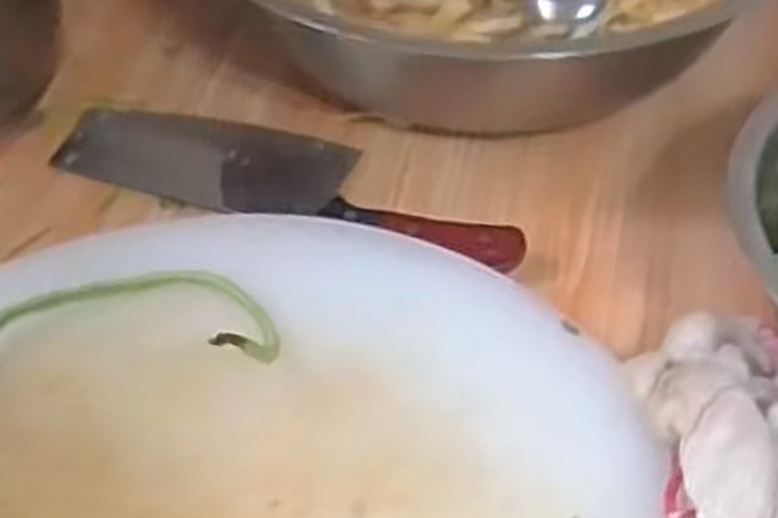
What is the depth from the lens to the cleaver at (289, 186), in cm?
60.3
